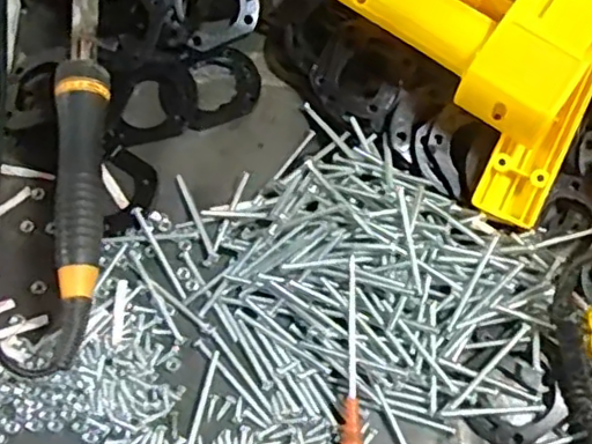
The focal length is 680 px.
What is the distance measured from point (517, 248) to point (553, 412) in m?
0.084

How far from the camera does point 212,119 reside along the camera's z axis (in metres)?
0.410

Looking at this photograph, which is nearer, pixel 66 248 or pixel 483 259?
pixel 66 248

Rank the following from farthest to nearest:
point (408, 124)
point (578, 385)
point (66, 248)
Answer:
point (408, 124)
point (578, 385)
point (66, 248)

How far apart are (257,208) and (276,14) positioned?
0.135m

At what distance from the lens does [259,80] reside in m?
0.416

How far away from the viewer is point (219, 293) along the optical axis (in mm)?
368

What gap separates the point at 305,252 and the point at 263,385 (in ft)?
0.234

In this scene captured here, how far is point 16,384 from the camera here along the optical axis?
356mm

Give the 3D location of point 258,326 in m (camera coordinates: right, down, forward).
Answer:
(-0.019, 0.054, 0.362)

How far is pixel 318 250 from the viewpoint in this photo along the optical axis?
36.3 cm

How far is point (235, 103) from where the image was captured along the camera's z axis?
1.361 feet

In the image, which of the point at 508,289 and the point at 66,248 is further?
the point at 508,289

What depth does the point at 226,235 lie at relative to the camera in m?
0.382

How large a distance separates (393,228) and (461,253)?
0.126 feet

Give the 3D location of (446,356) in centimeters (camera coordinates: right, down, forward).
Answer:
(7.7, 6.8, 34.7)

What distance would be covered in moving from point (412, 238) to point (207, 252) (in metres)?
0.112

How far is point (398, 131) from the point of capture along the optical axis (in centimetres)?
38.4

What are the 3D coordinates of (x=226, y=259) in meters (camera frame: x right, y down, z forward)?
(-0.037, 0.020, 0.376)

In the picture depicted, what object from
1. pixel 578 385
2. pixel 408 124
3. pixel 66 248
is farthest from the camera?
pixel 408 124

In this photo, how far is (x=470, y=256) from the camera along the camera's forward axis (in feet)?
1.178

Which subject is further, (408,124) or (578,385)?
(408,124)

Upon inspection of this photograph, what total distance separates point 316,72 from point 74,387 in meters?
0.216
